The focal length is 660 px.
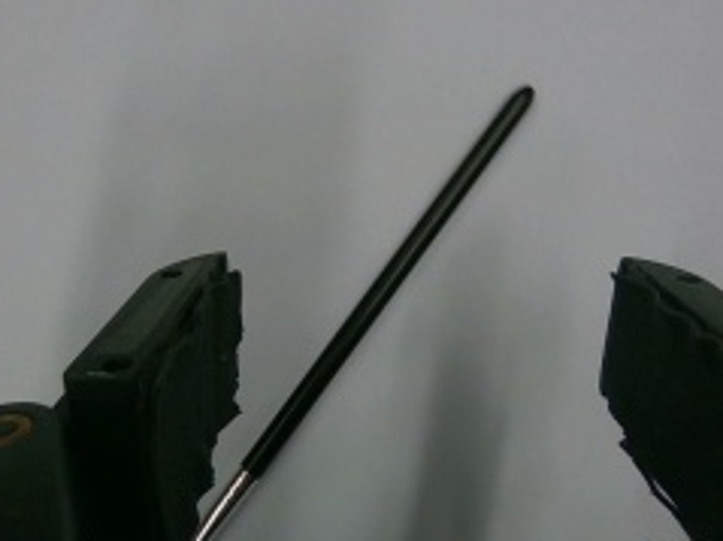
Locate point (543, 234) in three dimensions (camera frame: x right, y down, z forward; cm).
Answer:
(4.4, -0.9, 15.8)

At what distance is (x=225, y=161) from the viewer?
0.17 meters

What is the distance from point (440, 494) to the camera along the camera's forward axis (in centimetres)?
15.1

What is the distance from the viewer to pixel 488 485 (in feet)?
0.49

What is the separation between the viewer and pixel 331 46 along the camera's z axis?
174 mm

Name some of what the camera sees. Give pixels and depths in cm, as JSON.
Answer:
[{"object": "thin black stick", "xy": [385, 288], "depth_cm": 15.9}]

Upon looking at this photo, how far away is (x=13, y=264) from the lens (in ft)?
0.58

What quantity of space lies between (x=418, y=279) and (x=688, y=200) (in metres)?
0.07

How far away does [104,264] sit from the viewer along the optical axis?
0.17 meters

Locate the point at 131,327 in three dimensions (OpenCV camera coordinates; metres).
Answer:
(-0.028, 0.007, 0.079)

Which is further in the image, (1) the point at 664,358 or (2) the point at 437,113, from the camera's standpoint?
(2) the point at 437,113

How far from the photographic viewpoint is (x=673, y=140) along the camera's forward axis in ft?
0.52

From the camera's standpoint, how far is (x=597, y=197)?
0.519 feet

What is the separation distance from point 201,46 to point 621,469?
0.15 meters

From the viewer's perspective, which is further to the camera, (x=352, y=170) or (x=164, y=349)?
(x=352, y=170)
